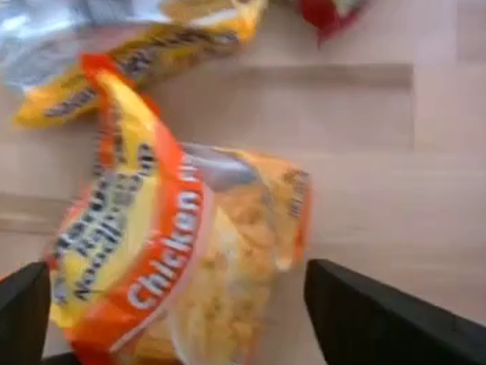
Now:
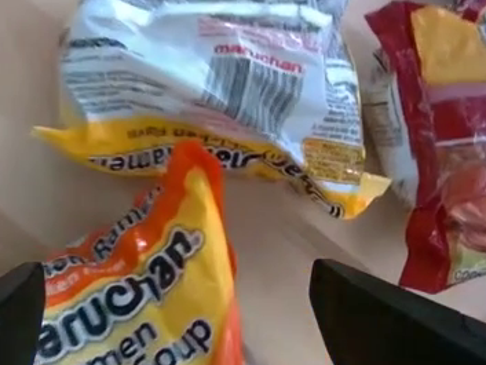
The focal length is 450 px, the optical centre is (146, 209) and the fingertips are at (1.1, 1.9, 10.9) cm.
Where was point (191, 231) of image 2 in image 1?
[114, 106]
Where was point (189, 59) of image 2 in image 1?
[55, 16]
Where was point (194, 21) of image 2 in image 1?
out of view
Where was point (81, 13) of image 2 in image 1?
out of view
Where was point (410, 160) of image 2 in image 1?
out of view
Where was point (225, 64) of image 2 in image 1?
[75, 2]
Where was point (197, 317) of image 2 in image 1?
[141, 147]
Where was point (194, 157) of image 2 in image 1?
[94, 65]
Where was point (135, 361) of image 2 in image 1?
[122, 200]
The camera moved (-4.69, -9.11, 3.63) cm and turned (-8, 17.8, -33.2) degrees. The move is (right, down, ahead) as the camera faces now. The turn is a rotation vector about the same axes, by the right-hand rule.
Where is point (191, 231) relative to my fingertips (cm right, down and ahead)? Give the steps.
Same point in image 1: (114, 106)
Lens distortion: small
Corrected for the turn = (114, 106) rotated by (8, -17.8, 33.2) degrees = (58, -10)
Disparity in y = -10 - 231 = -241 px
Pixels from centre = -10 - 209 = -219 px
Depth = (focal length * move down - pixels from centre * move ahead) / disparity = (450 * (-9.11) - (-219) * 3.63) / (-241) = (-4099.5 - (-794.97)) / (-241) = -3304.53 / (-241) = 13.7 cm
Right of the camera = (x - centre x) * depth / focal length = (191 - 146) * 13.7 / 450 = 1.4 cm
Down from the camera = (y - centre y) * depth / focal length = (231 - 209) * 13.7 / 450 = 0.7 cm
Offset = (right, down, depth) - fingertips = (1.4, 0.7, 13.7) - (1.1, 1.9, 10.9) = (0.3, -1.2, 2.8) cm
Between the fingers? no
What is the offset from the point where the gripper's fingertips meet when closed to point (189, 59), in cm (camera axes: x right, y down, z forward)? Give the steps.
Same point in image 1: (55, 16)
Lens distortion: small
Corrected for the turn = (55, 16) rotated by (8, -17.8, 33.2) degrees = (57, -145)
Disparity in y = -145 - 59 = -204 px
Pixels from centre = -145 - 209 = -354 px
Depth = (focal length * move down - pixels from centre * move ahead) / disparity = (450 * (-9.11) - (-354) * 3.63) / (-204) = (-4099.5 - (-1285.02)) / (-204) = -2814.48 / (-204) = 13.8 cm
Right of the camera = (x - centre x) * depth / focal length = (189 - 146) * 13.8 / 450 = 1.3 cm
Down from the camera = (y - centre y) * depth / focal length = (59 - 209) * 13.8 / 450 = -4.6 cm
Offset = (right, down, depth) - fingertips = (1.3, -4.6, 13.8) - (1.1, 1.9, 10.9) = (0.2, -6.5, 2.9) cm
Between the fingers? no
